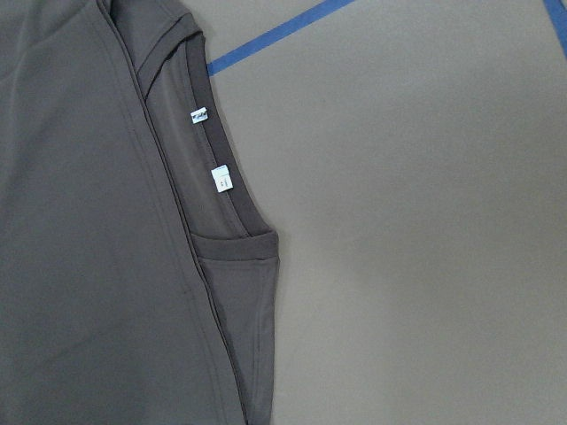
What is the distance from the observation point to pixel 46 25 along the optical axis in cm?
37.7

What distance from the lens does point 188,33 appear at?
1.069 ft

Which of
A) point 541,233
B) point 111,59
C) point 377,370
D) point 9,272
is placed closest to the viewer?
point 541,233

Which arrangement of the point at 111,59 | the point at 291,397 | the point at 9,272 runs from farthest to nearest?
the point at 9,272, the point at 111,59, the point at 291,397

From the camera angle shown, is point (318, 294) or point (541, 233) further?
point (318, 294)

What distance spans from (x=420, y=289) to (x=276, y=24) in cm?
21.6

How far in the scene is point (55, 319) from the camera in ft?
1.254

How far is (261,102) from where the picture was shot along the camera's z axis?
0.308 m

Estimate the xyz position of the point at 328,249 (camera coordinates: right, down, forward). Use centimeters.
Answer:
(3.1, 2.7, 29.4)

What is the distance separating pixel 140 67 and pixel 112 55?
32 millimetres

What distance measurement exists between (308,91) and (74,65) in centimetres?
22.2

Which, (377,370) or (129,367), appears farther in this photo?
(129,367)

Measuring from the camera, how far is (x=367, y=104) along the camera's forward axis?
28.2 cm

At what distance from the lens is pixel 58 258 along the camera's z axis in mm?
379

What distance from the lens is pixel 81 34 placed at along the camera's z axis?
363 millimetres

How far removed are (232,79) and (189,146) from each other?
0.063m

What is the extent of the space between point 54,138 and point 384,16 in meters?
0.303

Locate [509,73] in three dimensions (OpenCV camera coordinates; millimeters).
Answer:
(139, -86, 253)

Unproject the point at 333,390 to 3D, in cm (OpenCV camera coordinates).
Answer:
(3.5, 13.0, 29.5)

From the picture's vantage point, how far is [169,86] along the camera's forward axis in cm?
33.4

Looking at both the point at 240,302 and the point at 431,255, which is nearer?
the point at 431,255

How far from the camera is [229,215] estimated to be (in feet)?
1.045

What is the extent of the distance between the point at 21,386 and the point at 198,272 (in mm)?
237
